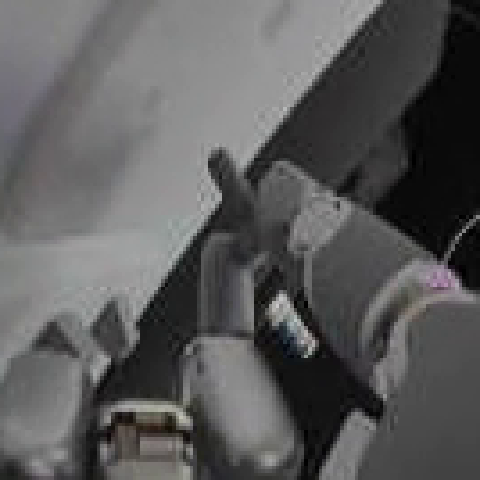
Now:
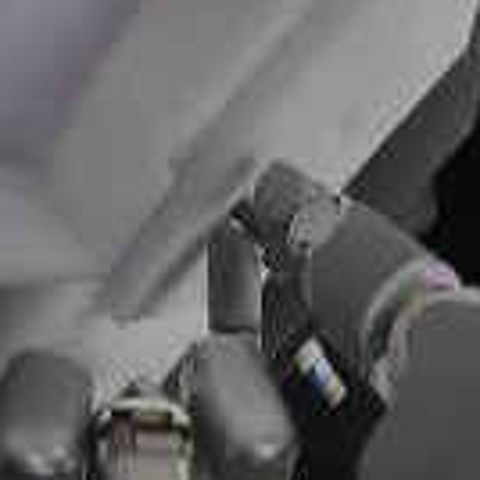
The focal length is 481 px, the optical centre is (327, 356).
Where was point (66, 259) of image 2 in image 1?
out of view
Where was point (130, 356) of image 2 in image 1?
[51, 288]
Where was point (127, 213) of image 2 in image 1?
[8, 104]
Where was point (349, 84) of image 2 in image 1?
out of view
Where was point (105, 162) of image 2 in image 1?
out of view
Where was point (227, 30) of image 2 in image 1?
out of view
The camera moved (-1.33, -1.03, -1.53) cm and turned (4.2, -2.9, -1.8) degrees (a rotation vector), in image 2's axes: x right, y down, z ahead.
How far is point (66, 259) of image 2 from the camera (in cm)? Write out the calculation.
Match in image 1: out of view, so can't triangulate
Estimated depth ≈ 9.1 cm
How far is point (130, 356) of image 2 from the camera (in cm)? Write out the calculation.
Match in image 1: (51, 288)
Lens distortion: too large to triangulate
Estimated depth ≈ 16.6 cm
